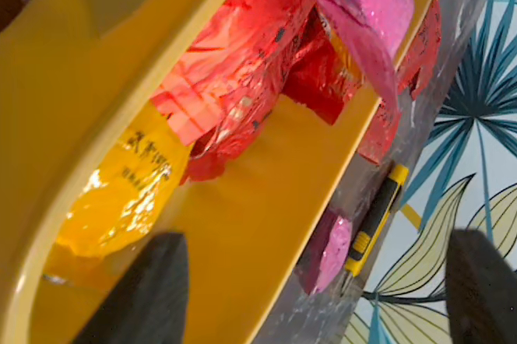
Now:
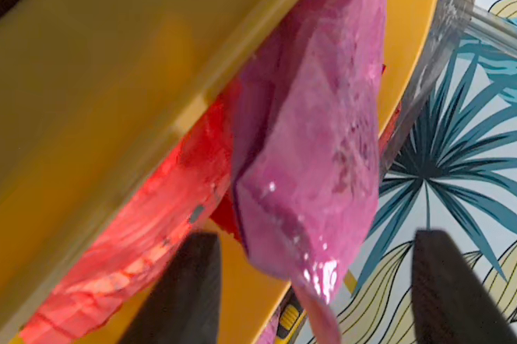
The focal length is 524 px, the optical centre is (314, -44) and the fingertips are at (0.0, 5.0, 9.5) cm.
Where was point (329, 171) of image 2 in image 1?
out of view
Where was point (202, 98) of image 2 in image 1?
out of view
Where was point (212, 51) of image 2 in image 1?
out of view
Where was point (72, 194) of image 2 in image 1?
out of view
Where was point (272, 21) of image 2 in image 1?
out of view
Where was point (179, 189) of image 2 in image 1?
[265, 9]
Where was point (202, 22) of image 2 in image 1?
out of view
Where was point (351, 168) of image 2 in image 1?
out of view
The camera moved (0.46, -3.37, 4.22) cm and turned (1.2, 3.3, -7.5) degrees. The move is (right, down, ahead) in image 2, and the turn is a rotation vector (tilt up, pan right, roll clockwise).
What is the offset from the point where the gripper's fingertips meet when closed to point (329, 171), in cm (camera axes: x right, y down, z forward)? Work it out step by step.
Match in image 1: out of view, so can't triangulate
Estimated depth ≈ 10.4 cm
Right of the camera ≈ 0.3 cm
Down from the camera ≈ 4.0 cm
Offset = (right, down, depth) - fingertips = (0.3, 4.0, 10.4) - (0.0, 5.0, 9.5) = (0.3, -1.0, 0.9) cm
Between the fingers? maybe
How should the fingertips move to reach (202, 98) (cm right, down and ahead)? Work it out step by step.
Match in image 1: out of view, so can't triangulate
Estimated depth ≈ 9.7 cm
Right of the camera = (x - centre x) · depth / focal length = (202 - 314) · 9.7 / 524 = -2.1 cm
Down from the camera = (y - centre y) · depth / focal length = (98 - (-44)) · 9.7 / 524 = 2.6 cm
Offset = (right, down, depth) - fingertips = (-2.1, 2.6, 9.7) - (0.0, 5.0, 9.5) = (-2.1, -2.4, 0.2) cm
Between the fingers? no
